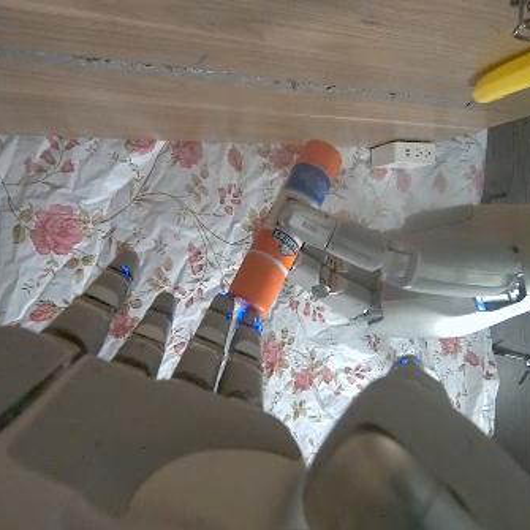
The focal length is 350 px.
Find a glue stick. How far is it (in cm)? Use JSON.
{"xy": [269, 261], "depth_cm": 20.0}
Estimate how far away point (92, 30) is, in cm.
30.9
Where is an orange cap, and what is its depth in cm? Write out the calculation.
Pixel: (321, 155)
Opposite edges: (303, 146), (340, 167)
Size in pixels = sqrt((340 - 303)**2 + (167 - 146)**2) = 43 px
Actual size ~ 2.7 cm
Distance = focal length * actual size / size in pixels = 350 * 2.7 / 43 = 22.0 cm
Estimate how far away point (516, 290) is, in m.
0.197
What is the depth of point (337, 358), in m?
0.810
